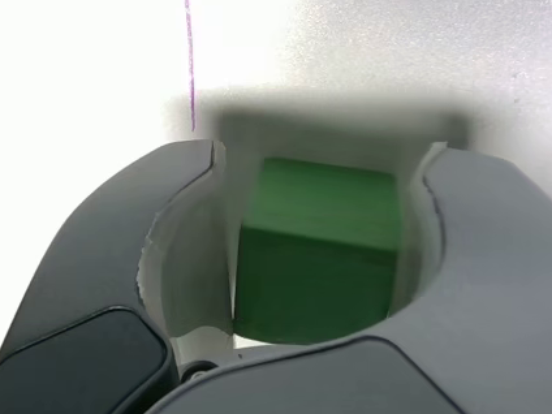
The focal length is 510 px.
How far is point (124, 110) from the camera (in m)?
0.165
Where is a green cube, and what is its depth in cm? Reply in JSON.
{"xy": [319, 232], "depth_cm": 12.1}
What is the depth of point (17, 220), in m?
0.204
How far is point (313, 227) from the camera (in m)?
0.123
